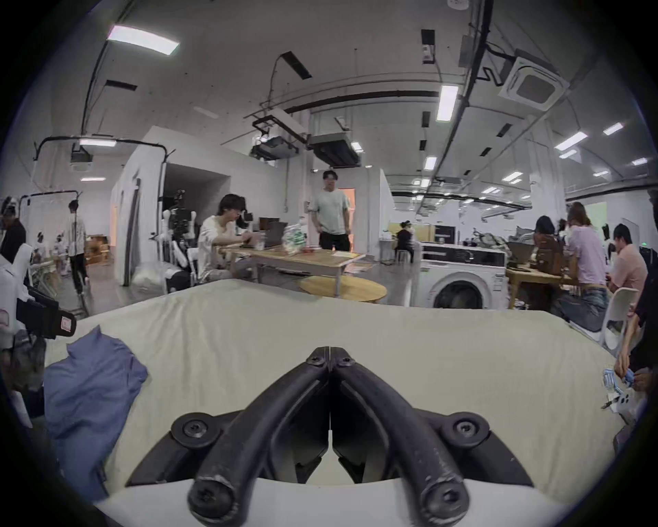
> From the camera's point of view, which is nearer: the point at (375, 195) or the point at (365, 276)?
the point at (365, 276)
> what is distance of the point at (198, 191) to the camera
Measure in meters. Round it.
4.6 metres
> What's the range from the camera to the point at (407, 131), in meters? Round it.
5.8 metres
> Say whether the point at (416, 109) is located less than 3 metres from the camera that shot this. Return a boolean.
false
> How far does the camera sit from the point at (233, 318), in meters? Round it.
0.6 metres
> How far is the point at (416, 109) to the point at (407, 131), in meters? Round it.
1.2 metres
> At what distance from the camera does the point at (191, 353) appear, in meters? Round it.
0.4 metres
